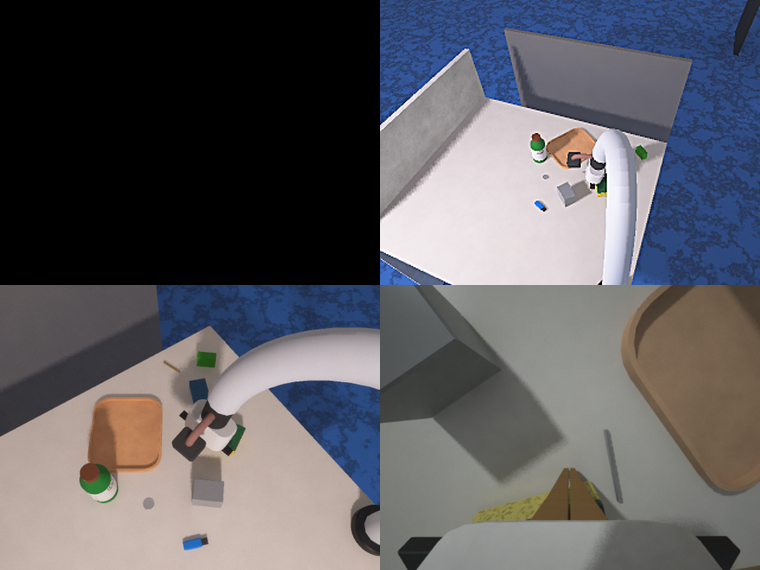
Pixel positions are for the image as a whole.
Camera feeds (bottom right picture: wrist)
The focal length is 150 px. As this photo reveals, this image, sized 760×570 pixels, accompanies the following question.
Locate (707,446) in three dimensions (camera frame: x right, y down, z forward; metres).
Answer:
(0.111, 0.015, 0.123)

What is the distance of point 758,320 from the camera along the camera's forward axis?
0.369ft

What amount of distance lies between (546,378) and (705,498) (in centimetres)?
16.9

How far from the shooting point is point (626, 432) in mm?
117

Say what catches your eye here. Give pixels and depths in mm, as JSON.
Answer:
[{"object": "block", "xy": [424, 353], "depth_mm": 54}, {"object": "tray", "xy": [703, 374], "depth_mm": 114}]

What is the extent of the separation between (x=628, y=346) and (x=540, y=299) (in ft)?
0.21

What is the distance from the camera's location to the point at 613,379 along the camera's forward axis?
0.11 metres

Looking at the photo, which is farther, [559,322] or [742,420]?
[742,420]

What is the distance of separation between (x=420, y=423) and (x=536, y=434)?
7.5cm

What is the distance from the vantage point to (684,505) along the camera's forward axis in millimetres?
133

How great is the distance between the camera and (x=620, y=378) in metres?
0.11

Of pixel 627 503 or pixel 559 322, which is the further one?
pixel 627 503

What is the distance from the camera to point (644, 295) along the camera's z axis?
0.10 m

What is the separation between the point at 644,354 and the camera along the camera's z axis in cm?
10.7

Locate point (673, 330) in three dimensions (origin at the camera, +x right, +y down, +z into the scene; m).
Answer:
(0.073, -0.068, 0.107)

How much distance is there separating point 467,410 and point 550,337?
0.07 metres

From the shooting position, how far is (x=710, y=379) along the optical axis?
11.5 centimetres
